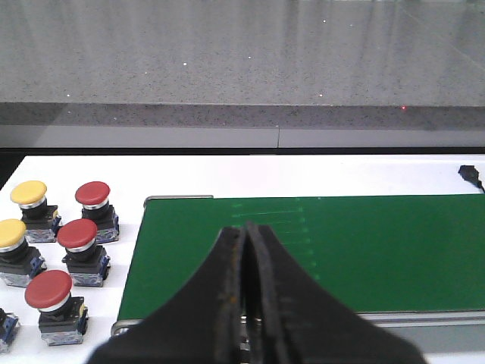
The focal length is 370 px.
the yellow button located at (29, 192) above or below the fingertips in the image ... Above
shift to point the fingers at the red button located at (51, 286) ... Left 16.7 centimeters / down 14.4 centimeters
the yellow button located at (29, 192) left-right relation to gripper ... Left
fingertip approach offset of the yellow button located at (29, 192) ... 30.0 centimeters
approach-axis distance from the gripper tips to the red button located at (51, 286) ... 18.0 centimeters
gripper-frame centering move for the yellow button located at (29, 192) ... Left 24.0 centimeters / down 10.8 centimeters
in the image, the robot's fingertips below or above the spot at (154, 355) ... Above
